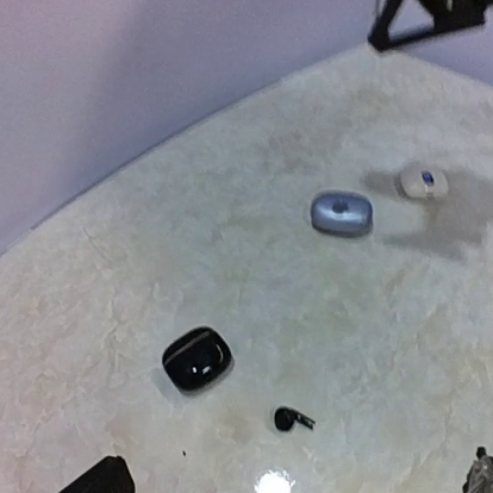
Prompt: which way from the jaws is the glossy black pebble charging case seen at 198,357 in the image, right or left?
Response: left

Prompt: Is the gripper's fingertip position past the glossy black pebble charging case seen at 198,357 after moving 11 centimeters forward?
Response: no

